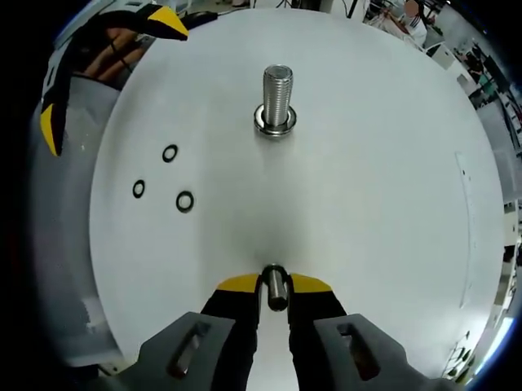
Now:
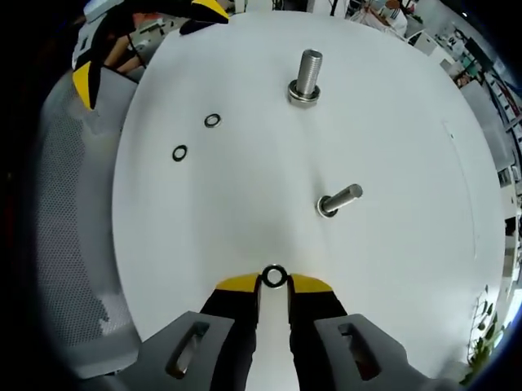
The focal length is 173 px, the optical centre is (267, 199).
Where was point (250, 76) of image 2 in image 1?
[222, 93]
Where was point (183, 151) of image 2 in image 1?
[144, 186]
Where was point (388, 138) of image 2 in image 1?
[382, 183]
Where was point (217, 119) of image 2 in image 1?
[175, 151]
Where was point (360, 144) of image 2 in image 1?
[340, 193]
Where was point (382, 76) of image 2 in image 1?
[391, 94]
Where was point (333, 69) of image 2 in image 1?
[329, 83]
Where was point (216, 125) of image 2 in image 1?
[175, 159]
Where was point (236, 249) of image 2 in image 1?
[185, 295]
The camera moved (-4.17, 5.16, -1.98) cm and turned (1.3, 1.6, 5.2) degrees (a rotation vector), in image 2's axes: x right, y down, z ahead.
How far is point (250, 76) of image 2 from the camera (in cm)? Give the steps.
Same point in image 1: (222, 93)
Lens distortion: too large to triangulate
Depth by eye: about 18.1 cm
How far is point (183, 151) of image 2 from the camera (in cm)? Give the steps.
Same point in image 1: (144, 186)
Lens distortion: too large to triangulate
Depth by eye: about 15.8 cm
